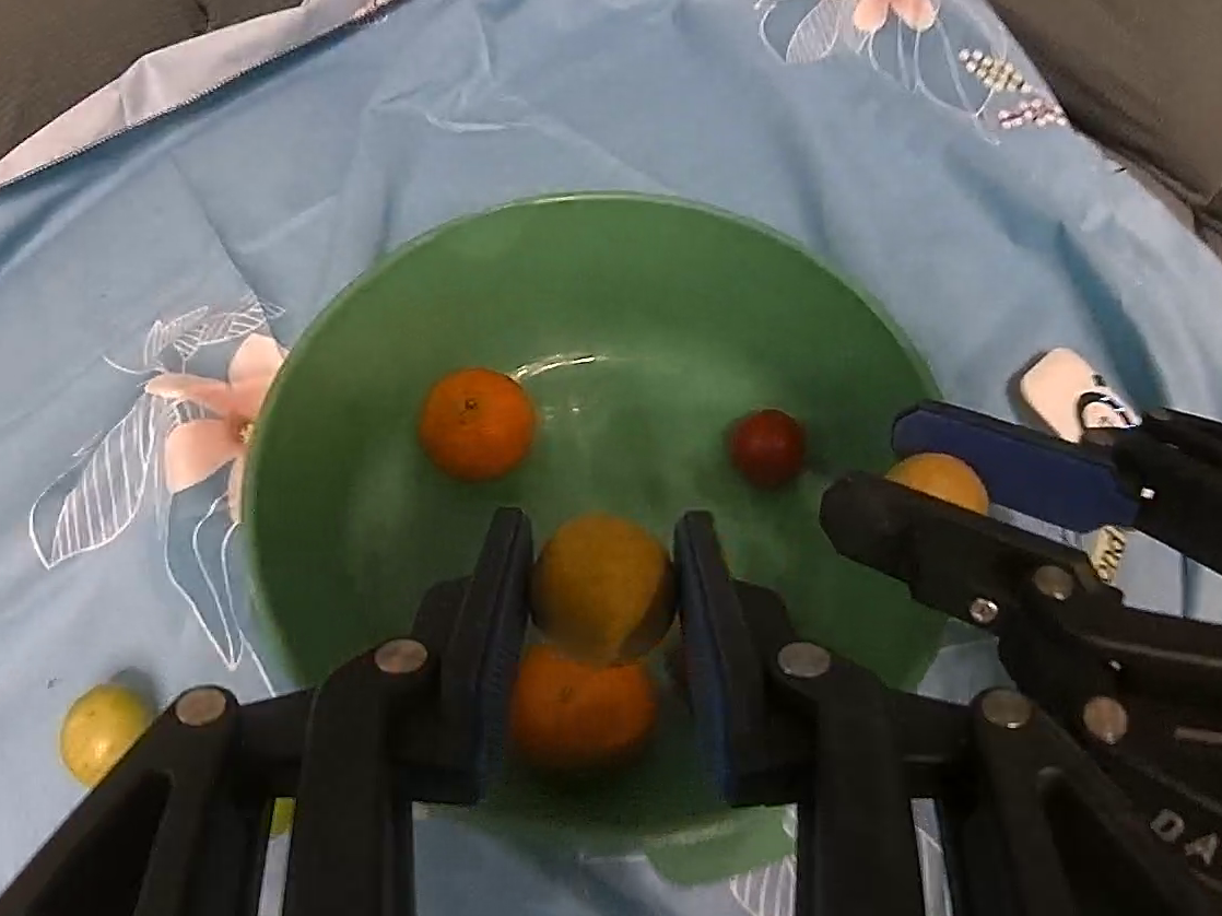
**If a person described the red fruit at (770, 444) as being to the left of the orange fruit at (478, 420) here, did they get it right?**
No

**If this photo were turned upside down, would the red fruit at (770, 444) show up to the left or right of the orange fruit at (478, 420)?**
Left

